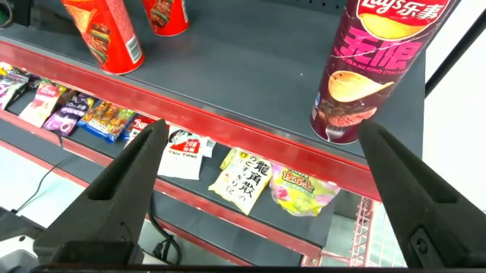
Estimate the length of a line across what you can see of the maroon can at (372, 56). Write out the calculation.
Actual span ≈ 6.4 cm
Edges: (336, 31), (402, 77)
Apparent span = √((402 − 336)² + (77 − 31)²) = 80 px
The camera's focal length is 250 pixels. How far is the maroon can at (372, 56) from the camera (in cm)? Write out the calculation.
Depth = focal length × actual span ÷ apparent span = 250 × 6.4 ÷ 80 = 20.0 cm
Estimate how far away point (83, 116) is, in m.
0.826
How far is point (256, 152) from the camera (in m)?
0.318
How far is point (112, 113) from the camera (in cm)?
82.4
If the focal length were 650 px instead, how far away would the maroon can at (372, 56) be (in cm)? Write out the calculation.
Depth = focal length × actual span ÷ apparent span = 650 × 6.4 ÷ 80 = 52.0 cm
